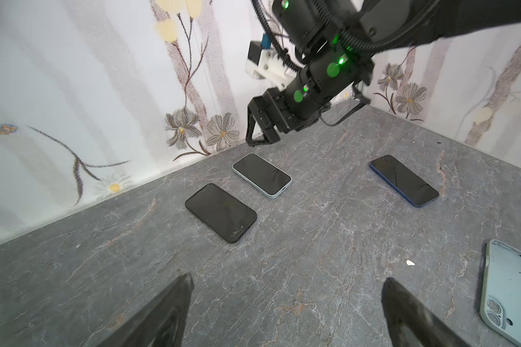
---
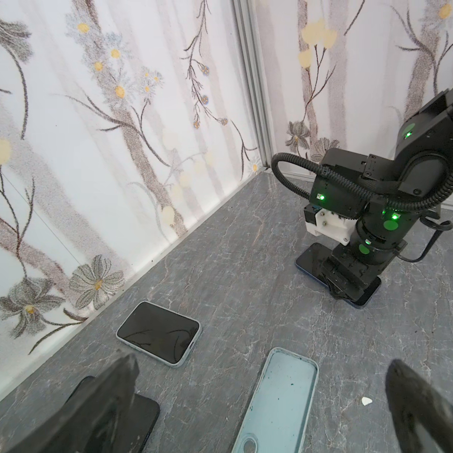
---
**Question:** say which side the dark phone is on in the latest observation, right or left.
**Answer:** Left

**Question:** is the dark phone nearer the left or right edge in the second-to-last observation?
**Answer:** Right

